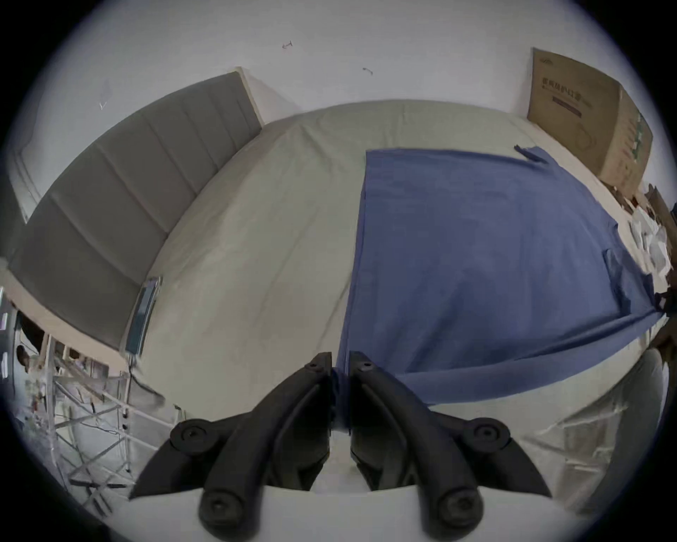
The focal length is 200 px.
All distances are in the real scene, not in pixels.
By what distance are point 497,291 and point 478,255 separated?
4.7 centimetres

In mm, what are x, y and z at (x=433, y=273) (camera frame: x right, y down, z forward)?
(98, 2, 194)

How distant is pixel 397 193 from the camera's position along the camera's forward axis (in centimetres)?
27.6

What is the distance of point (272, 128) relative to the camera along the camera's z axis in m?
0.722

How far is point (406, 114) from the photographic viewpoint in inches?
20.71

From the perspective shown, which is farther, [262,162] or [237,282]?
[262,162]

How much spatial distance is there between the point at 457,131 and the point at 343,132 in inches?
12.79

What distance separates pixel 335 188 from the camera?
314 millimetres

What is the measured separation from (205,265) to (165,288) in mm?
106

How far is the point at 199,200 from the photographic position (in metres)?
0.447

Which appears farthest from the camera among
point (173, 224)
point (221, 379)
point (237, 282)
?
point (173, 224)

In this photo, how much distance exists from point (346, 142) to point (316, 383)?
1.675 ft

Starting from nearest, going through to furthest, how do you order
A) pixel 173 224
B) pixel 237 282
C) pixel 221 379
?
pixel 221 379, pixel 237 282, pixel 173 224

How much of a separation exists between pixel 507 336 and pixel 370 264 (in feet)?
0.540

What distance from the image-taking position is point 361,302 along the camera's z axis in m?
0.197

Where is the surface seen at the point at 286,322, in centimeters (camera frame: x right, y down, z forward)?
(-5.6, 5.4, 20.5)

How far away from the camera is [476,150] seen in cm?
33.1

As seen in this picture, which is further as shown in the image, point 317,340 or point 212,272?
point 212,272

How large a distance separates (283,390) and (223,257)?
0.274 m

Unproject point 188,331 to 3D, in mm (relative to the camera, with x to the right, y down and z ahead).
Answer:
(-208, 82, 220)

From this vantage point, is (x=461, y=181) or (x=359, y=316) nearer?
(x=359, y=316)

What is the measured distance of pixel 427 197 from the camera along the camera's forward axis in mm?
260

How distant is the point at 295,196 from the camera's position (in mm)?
326
